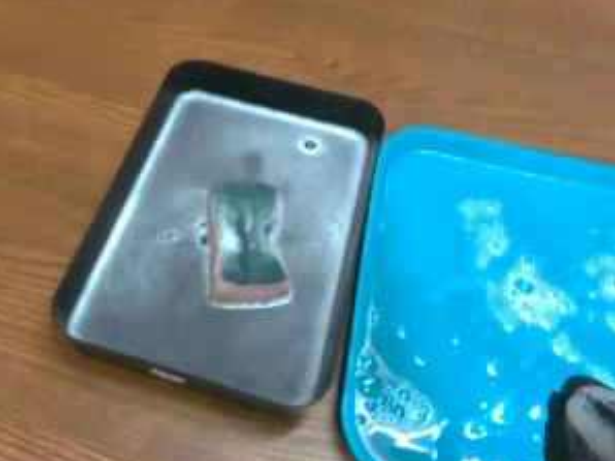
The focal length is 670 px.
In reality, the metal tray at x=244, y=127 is 7.6in wide.
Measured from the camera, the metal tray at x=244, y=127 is 22.7in away.
